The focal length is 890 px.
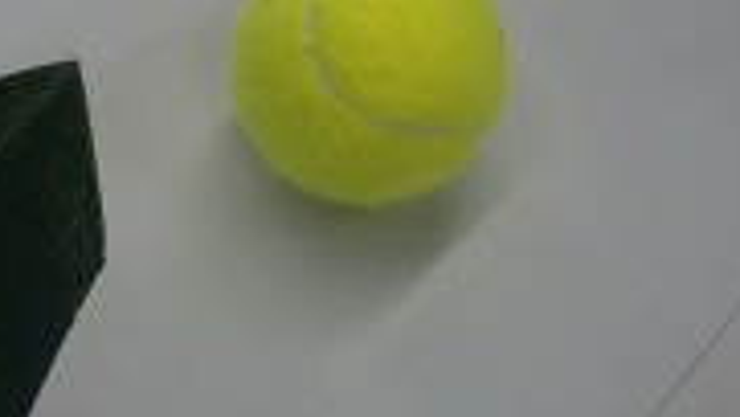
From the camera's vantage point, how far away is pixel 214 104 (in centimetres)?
24.3

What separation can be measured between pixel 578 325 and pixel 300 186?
0.080 m

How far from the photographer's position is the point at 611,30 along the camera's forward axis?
29.1 cm

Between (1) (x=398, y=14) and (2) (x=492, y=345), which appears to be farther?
(2) (x=492, y=345)

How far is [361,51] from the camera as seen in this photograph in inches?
7.33

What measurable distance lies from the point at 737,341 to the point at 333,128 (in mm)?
126

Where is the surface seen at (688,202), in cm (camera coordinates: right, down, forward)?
(9.3, -0.2, 25.7)

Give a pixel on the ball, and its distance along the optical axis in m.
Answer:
(370,63), 0.186 m

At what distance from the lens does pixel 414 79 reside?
18.8cm

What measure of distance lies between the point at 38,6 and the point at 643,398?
19.4cm

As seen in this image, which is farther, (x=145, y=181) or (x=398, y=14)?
(x=145, y=181)

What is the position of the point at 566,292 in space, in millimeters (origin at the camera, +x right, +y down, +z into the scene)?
(51, 22, 232)

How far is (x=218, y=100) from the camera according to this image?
243 mm

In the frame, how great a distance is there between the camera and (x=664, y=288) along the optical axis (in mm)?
239

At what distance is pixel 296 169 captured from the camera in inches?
8.05

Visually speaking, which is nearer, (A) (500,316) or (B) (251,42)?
(B) (251,42)

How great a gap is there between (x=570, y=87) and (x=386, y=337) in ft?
0.349

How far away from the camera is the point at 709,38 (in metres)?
0.299
